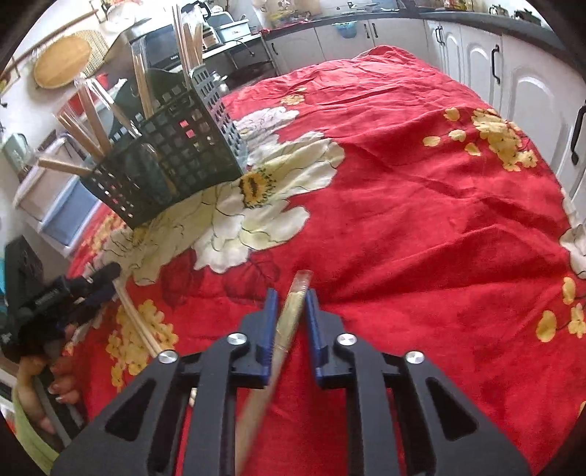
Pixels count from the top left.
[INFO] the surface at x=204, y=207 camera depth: 19.5 centimetres
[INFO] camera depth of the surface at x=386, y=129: 16.6 centimetres
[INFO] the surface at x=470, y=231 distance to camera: 9.8 centimetres
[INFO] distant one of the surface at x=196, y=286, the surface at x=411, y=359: The surface at x=196, y=286
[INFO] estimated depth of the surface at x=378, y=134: 16.6 centimetres
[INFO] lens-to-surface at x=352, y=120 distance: 20.0 centimetres
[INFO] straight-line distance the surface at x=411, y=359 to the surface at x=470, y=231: 8.3 centimetres
